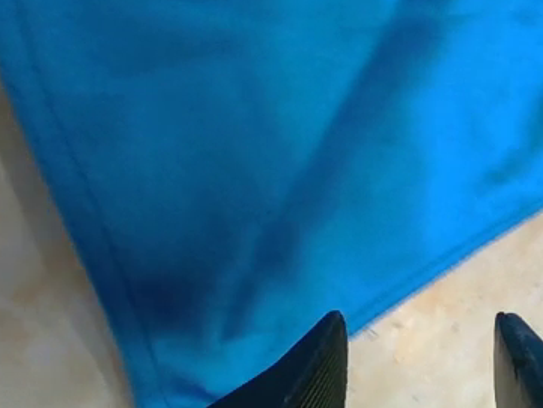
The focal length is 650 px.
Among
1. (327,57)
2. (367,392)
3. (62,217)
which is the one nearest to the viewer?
(62,217)

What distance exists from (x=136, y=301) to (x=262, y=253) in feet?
0.104

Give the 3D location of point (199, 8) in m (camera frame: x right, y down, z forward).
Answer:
(-0.013, -0.037, 0.131)

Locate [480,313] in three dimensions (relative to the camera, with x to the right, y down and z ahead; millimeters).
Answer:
(79, 42, 236)

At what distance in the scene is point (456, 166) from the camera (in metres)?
0.195

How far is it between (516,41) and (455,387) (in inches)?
5.16

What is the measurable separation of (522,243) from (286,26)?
142 mm

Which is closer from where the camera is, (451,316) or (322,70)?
(322,70)

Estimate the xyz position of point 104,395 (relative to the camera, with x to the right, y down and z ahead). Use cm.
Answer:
(-3.5, 4.1, 14.7)

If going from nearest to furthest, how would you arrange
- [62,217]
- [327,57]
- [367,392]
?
1. [62,217]
2. [327,57]
3. [367,392]

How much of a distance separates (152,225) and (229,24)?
43 millimetres

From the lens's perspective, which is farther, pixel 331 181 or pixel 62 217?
pixel 331 181

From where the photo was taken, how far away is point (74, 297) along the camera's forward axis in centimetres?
13.6

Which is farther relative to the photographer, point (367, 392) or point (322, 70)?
point (367, 392)

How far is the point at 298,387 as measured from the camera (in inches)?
3.90

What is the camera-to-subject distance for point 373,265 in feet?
0.610

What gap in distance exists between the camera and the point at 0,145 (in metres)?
0.120

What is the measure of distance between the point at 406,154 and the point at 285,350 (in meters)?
0.063

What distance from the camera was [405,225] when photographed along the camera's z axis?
0.622 ft

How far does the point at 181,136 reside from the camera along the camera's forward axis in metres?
0.138

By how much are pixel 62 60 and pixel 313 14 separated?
0.054 m

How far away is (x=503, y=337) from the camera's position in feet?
0.397

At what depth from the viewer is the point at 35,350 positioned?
13.5 cm
